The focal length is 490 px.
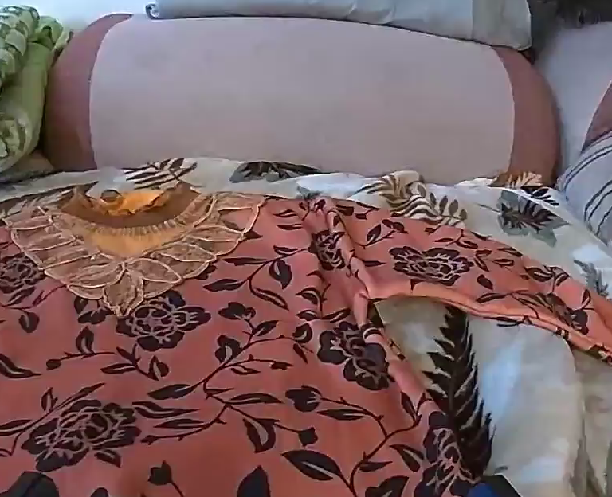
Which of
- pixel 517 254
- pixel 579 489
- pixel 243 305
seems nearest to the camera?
pixel 579 489

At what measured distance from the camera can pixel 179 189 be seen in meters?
0.525

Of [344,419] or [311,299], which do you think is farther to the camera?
[311,299]

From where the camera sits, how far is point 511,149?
0.697 meters

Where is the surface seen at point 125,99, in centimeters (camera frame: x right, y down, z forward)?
(-25.0, -22.1, 65.0)

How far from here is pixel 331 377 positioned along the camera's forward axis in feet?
1.064

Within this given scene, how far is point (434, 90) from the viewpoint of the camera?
68.4cm

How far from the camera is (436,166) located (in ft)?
2.273

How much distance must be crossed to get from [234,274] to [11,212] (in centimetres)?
31.0

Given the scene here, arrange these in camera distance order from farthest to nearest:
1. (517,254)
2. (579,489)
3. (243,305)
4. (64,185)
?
(64,185) > (517,254) > (243,305) > (579,489)

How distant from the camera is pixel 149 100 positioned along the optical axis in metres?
0.652

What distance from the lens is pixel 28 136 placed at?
0.577m

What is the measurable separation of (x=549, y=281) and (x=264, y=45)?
49.6cm

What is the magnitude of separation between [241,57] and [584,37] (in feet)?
1.966

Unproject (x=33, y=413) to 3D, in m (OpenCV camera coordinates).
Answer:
(-0.174, 0.101, 0.267)

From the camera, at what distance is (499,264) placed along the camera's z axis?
1.442ft

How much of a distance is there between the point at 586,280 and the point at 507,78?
376mm

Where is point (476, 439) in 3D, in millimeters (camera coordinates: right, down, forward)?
(113, 118, 286)

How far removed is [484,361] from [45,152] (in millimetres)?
662

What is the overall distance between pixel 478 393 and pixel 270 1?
65.6 centimetres

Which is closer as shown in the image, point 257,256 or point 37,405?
point 37,405

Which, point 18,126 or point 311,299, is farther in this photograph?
point 18,126

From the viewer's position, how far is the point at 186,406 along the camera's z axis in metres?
0.281
